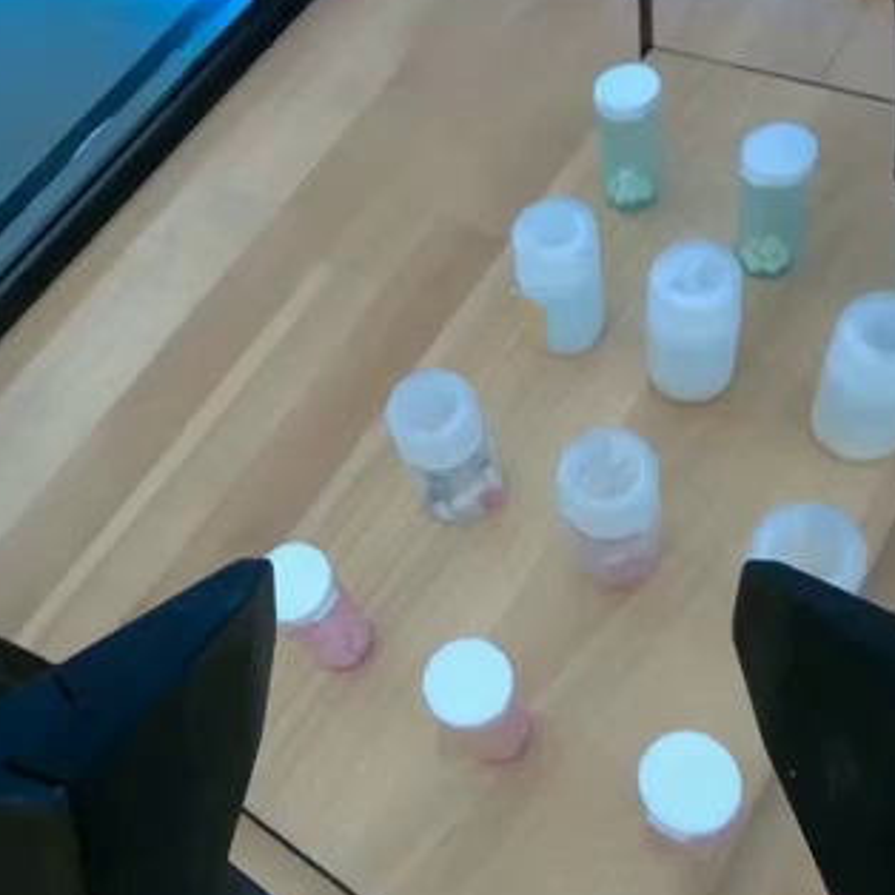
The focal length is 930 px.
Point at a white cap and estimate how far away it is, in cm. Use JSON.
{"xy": [691, 788], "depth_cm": 24.2}
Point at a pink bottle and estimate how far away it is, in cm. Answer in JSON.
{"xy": [326, 622], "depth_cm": 30.5}
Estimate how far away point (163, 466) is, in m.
0.461
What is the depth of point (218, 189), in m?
0.555
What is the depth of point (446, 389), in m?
0.324
